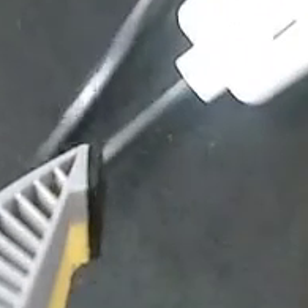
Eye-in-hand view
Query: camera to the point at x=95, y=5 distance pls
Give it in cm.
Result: 18.8 cm
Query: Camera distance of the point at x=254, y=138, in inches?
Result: 7.0 in
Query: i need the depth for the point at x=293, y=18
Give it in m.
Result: 0.157 m
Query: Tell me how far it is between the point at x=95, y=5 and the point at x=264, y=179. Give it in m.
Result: 0.064 m
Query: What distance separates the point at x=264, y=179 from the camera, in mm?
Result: 178 mm
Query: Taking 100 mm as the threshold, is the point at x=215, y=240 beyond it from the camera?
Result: yes
